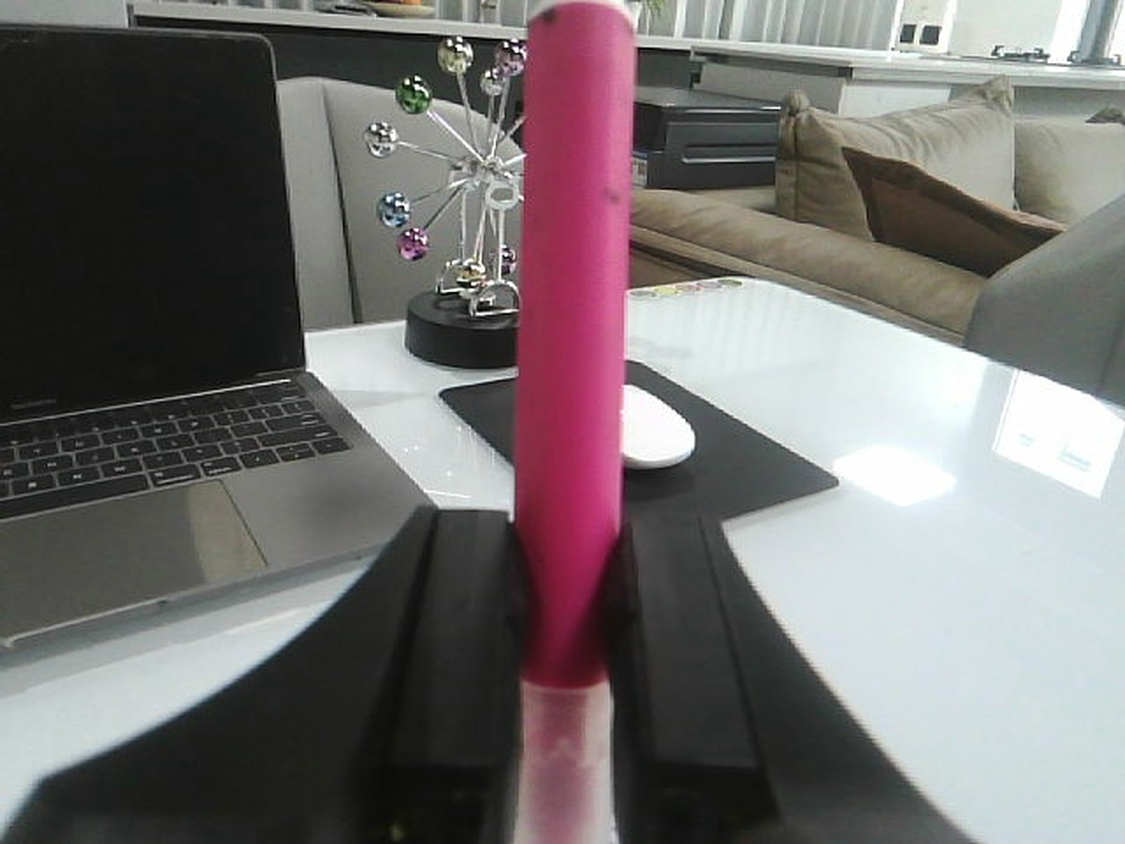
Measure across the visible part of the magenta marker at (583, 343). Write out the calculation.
Actual size ≈ 1.3 cm
Opposite edges: (519, 341), (623, 345)
Size in the image = √((623 − 519)² + (345 − 341)²) = 104 px
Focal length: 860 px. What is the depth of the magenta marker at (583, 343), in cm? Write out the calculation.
Distance = focal length × actual size ÷ size in the image = 860 × 1.3 ÷ 104 = 10.8 cm
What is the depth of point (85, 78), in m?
0.468
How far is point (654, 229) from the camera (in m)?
1.567
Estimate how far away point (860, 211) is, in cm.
159.8
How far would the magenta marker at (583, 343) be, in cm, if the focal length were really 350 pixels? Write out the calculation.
Distance = focal length × actual size ÷ size in the image = 350 × 1.3 ÷ 104 = 4.4 cm
